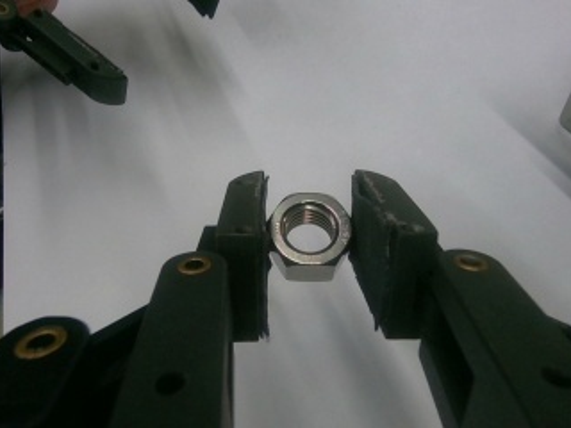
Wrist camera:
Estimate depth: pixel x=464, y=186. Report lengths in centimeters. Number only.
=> 15.2
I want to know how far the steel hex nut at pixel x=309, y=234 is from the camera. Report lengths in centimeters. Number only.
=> 15.6
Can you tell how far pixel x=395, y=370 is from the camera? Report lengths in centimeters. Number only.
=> 12.7
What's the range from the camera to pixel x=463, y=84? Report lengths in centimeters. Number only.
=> 17.5
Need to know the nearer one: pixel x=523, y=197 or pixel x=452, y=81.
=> pixel x=523, y=197
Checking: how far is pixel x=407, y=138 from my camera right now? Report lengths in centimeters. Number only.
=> 16.9
